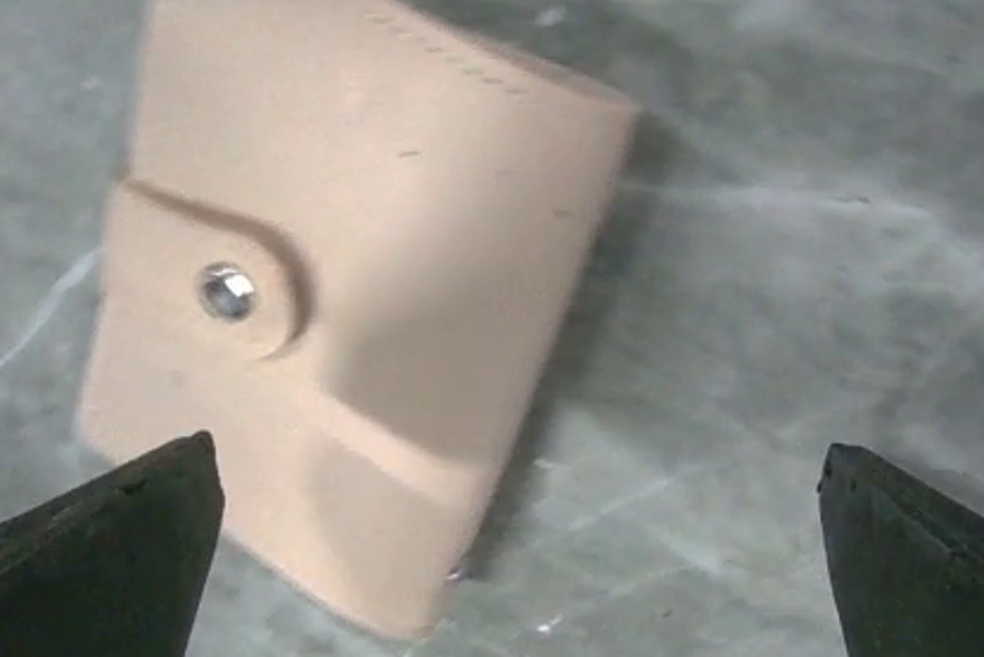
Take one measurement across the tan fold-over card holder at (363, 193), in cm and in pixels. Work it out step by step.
Physical span ≈ 7.6 cm
Edge pixels: (113, 198), (541, 365)
Apparent span = sqrt((541 - 113)^2 + (365 - 198)^2) = 459 px
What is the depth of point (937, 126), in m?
0.140
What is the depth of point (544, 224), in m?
0.149
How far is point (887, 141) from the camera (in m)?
0.143
